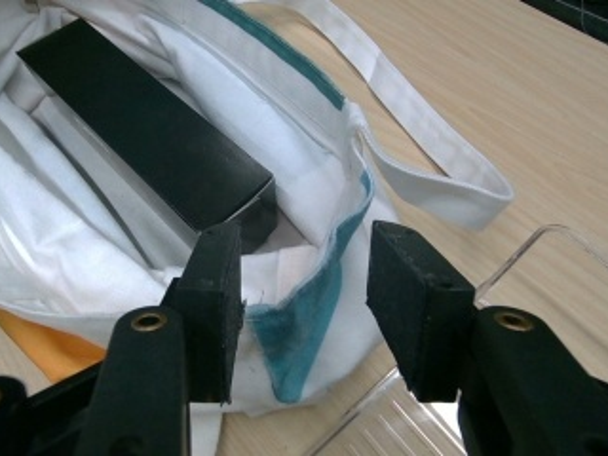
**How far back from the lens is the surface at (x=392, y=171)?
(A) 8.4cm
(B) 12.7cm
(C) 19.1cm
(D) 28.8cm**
C

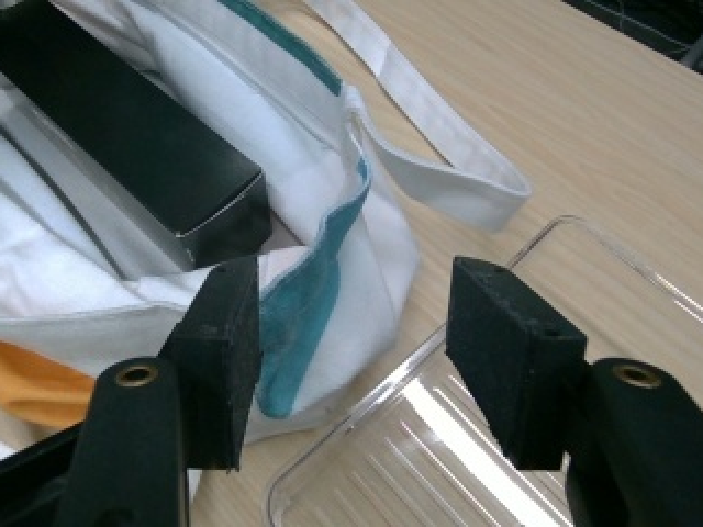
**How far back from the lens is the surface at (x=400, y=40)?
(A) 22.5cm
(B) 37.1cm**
B

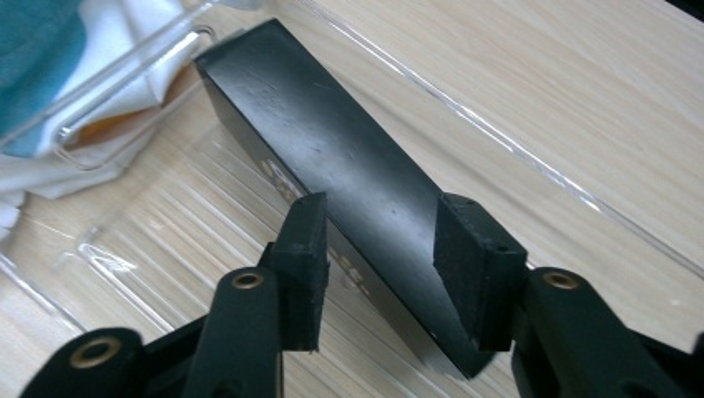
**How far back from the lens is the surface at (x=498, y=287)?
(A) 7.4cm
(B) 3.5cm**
A

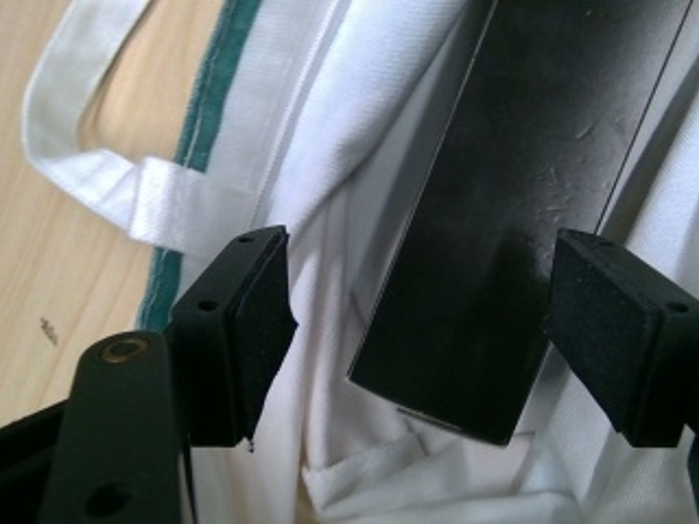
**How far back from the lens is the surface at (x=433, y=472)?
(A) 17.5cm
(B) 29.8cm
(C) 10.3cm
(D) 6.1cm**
A

